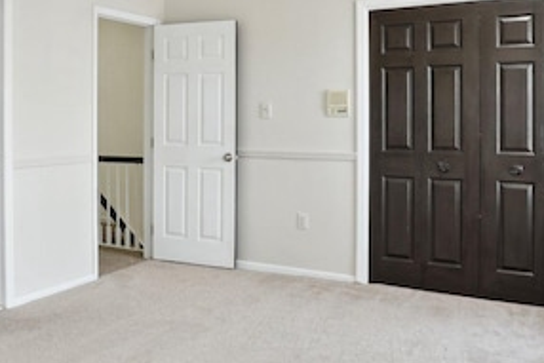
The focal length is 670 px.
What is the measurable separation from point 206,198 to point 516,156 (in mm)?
2254

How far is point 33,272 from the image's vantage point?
4.25 meters

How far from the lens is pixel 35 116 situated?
417 cm

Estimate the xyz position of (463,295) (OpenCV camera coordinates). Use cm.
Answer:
(126, 75, 478)

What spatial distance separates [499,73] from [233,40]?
1.91 m

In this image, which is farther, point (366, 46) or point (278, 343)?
point (366, 46)

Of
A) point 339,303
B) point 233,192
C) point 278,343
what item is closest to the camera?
point 278,343

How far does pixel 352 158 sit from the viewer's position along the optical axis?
5.00 metres

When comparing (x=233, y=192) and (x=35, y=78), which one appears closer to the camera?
(x=35, y=78)

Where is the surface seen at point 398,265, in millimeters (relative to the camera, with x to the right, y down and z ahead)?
(877, 581, 4963)

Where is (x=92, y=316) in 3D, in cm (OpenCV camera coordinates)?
(-107, 80, 396)

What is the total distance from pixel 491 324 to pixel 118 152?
379 centimetres

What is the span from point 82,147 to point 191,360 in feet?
6.41

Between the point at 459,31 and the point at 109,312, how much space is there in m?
2.94

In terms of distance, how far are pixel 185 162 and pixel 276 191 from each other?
2.54 feet

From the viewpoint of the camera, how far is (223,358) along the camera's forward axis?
11.1 ft

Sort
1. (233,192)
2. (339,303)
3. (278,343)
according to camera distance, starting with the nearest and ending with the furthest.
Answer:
(278,343)
(339,303)
(233,192)

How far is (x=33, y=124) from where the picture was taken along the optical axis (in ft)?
13.7

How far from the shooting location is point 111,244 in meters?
6.29

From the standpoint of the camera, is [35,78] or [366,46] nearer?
[35,78]

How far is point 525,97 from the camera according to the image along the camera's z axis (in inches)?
177

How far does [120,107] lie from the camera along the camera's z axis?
6.47 m

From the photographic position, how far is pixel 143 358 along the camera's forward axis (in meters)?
3.31
